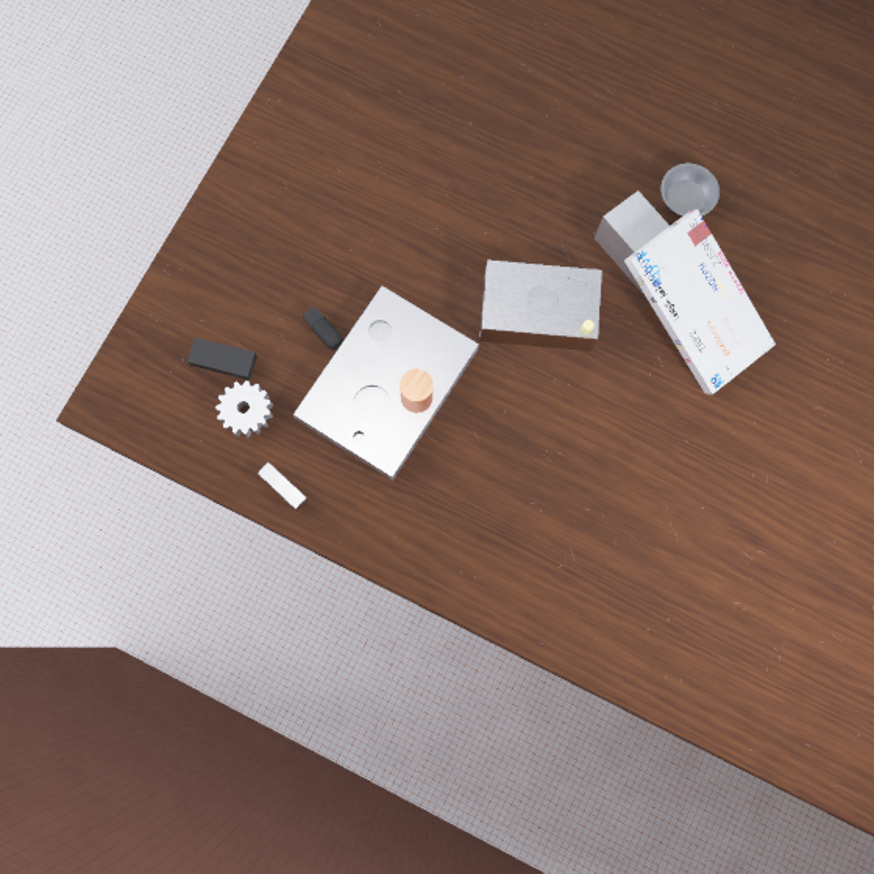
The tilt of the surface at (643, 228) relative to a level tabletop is 0 degrees.
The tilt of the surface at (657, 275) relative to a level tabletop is 23 degrees.
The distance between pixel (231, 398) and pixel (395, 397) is 18.1 cm.
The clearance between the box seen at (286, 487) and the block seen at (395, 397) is 5.8 cm.
